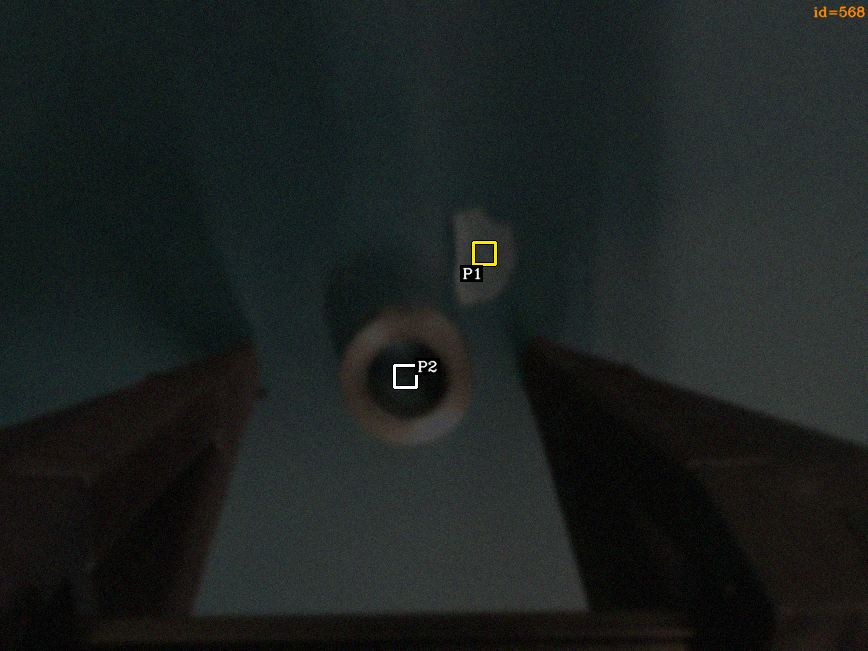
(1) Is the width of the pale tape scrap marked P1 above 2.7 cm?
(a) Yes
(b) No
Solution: b
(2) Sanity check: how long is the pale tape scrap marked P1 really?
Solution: 1.8 cm.
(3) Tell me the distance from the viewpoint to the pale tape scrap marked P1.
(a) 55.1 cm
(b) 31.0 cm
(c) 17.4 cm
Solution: c
